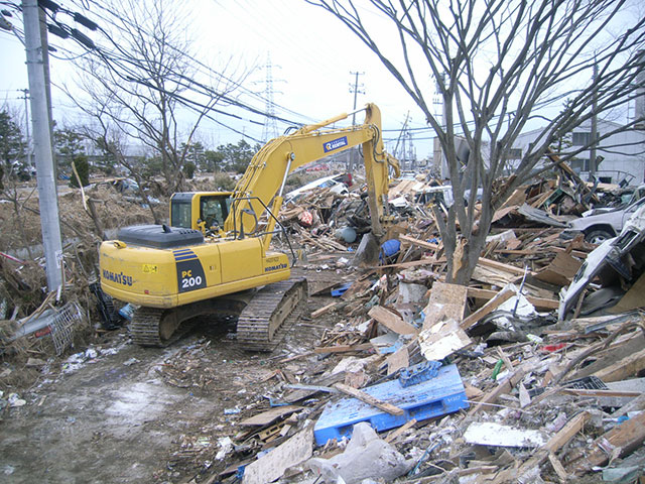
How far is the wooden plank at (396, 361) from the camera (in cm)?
480.7
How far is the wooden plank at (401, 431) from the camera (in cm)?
366.4
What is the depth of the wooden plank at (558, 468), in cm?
256.8
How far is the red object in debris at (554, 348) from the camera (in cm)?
450.8
